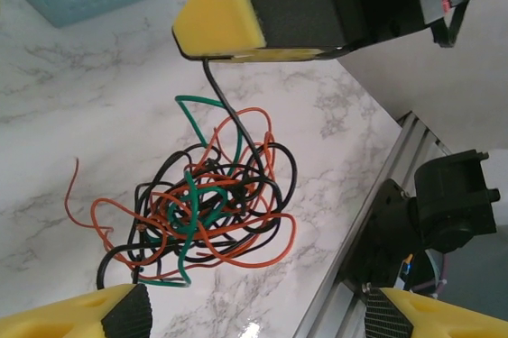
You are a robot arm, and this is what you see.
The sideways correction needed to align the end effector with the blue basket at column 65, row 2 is 7.3 inches to the left.
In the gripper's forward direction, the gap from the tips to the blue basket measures 11.9 inches.
